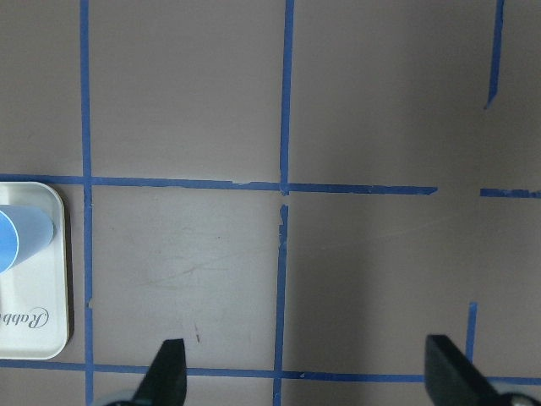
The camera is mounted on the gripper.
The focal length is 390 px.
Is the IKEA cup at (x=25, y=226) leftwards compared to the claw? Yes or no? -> Yes
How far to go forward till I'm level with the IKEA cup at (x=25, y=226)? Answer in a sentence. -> The forward distance from the fingertips along the gripper's axis to the IKEA cup at (x=25, y=226) is 25.8 cm.
